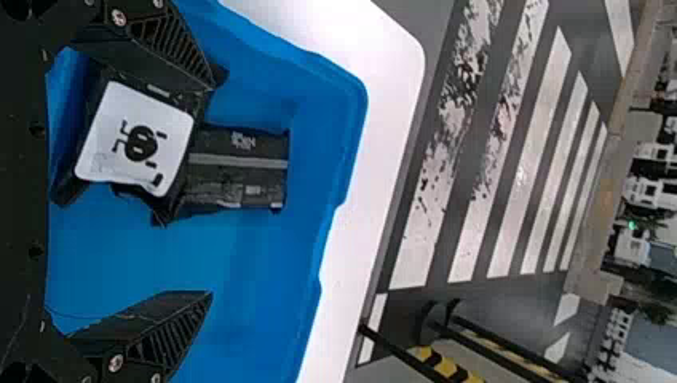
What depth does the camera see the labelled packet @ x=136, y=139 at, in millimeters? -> 229 millimeters
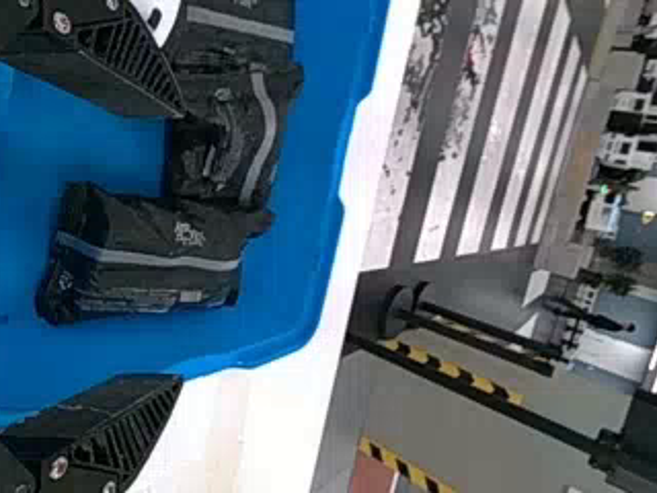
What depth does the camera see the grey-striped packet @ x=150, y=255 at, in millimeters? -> 255 millimeters
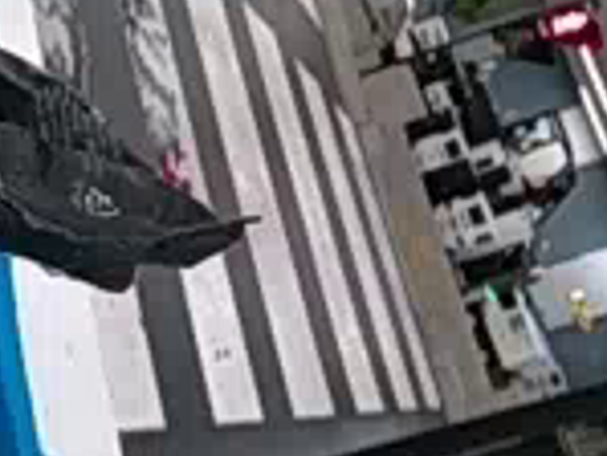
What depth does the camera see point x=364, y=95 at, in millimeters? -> 7176 millimeters
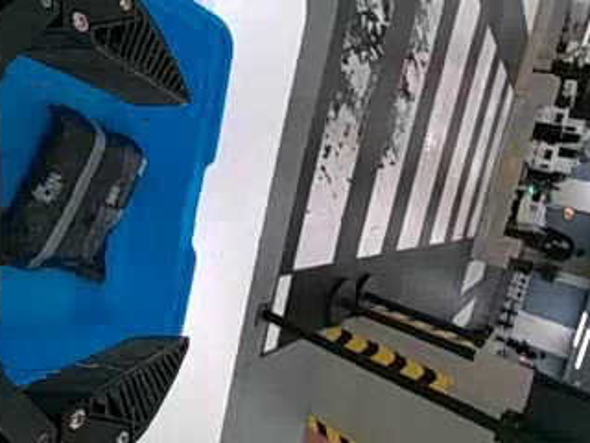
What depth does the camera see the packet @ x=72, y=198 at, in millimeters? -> 313 millimeters
